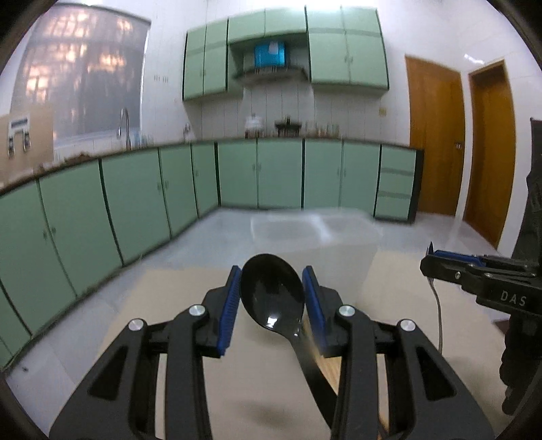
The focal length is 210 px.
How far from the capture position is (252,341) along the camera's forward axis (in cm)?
22.0

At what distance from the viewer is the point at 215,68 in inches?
72.37

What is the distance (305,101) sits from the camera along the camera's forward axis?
2156 mm

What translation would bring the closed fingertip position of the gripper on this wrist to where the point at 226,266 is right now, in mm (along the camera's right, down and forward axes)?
(-284, 246, 1126)

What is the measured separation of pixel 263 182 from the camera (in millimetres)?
2105

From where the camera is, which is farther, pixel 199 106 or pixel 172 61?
pixel 199 106

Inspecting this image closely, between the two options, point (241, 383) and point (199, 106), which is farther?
point (199, 106)

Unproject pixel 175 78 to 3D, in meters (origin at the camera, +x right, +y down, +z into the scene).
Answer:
(-1.168, -1.733, 1.863)

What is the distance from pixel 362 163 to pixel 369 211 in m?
0.477

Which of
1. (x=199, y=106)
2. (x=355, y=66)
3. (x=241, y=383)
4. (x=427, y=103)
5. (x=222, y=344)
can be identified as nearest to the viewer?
(x=222, y=344)

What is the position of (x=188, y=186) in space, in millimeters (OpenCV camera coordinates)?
(-746, -317, 1729)

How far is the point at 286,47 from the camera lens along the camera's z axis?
1.822 m

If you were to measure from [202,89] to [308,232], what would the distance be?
250.3cm

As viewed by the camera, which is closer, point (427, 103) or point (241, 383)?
point (241, 383)

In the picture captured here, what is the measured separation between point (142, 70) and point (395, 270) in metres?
2.488

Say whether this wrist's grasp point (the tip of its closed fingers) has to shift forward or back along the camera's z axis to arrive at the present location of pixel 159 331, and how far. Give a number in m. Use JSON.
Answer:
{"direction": "back", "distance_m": 0.064}

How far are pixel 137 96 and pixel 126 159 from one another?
1.008m

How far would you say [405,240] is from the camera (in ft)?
4.957

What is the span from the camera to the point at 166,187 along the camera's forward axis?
56.89 inches

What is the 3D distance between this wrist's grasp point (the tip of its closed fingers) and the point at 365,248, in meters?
0.132

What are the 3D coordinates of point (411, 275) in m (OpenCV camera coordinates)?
(0.262, 0.100, 0.318)

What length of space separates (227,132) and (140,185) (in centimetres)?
168.6

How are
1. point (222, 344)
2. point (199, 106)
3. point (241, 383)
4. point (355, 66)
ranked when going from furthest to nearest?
point (199, 106), point (355, 66), point (241, 383), point (222, 344)

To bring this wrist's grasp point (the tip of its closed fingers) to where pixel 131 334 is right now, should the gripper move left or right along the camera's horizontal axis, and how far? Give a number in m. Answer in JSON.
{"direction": "left", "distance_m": 0.053}

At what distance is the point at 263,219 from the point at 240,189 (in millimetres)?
2022

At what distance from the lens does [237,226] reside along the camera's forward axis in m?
1.851

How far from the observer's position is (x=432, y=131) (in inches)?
70.45
